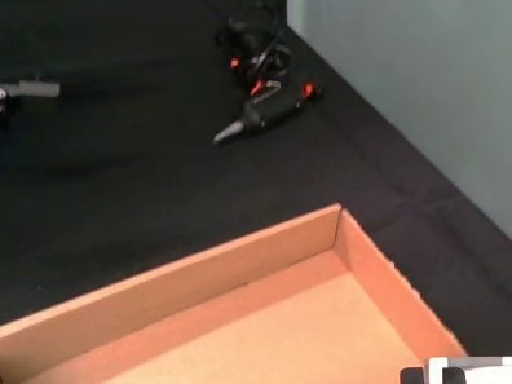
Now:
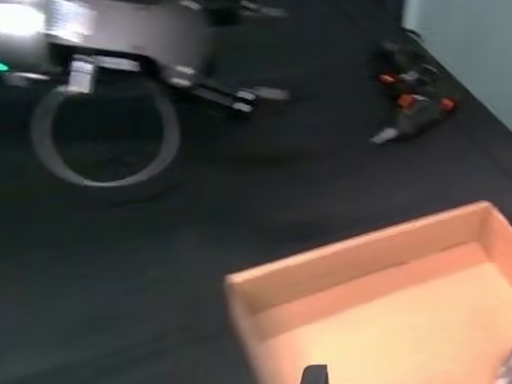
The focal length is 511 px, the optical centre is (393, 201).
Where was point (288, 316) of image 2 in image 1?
[78, 373]
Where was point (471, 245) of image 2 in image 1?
[326, 254]
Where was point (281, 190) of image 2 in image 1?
[90, 207]
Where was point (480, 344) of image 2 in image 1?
[329, 378]
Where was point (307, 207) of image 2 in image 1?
[122, 225]
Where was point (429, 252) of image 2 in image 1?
[274, 269]
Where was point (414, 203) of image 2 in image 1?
[261, 210]
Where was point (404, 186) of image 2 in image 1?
[250, 190]
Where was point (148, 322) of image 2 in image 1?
out of view
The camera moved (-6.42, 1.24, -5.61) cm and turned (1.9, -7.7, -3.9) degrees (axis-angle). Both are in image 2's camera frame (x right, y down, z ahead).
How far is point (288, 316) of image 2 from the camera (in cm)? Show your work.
Match in image 1: (78, 373)
Lens distortion: small
With the camera's turn undone = (78, 373) rotated by (-1.9, 7.7, 3.9) degrees = (153, 361)
Shift in x = 153 - 288 = -135 px
Pixels from centre = 153 - 393 = -240 px
Depth = (focal length · move right - pixels from centre · move ahead) / shift = (511 · (-6.42) - (-240) · (-5.61)) / (-135) = (-3280.62 - 1346.4) / (-135) = -4627.02 / (-135) = 34.3 cm
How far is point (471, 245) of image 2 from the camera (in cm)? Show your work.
Match in image 1: (326, 254)
Lens distortion: small
With the camera's turn undone = (326, 254) rotated by (-1.9, 7.7, 3.9) degrees = (391, 268)
Shift in x = 391 - 471 = -80 px
Pixels from centre = 391 - 393 = -2 px
Depth = (focal length · move right - pixels from centre · move ahead) / shift = (511 · (-6.42) - (-2) · (-5.61)) / (-80) = (-3280.62 - 11.22) / (-80) = -3291.84 / (-80) = 41.1 cm
